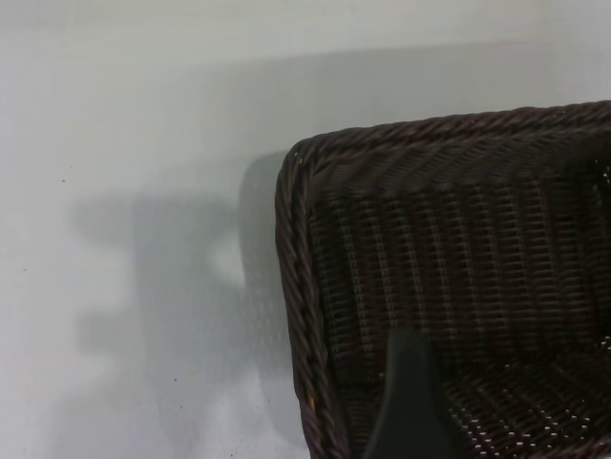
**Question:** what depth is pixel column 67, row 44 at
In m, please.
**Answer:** 0.348

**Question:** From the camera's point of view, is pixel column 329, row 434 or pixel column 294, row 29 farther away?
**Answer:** pixel column 294, row 29

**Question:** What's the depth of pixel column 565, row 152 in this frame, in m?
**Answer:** 0.359

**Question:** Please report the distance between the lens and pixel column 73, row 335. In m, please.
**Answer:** 0.343

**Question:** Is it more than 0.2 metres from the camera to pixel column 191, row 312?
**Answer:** Yes

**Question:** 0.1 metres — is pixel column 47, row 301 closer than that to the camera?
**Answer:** No

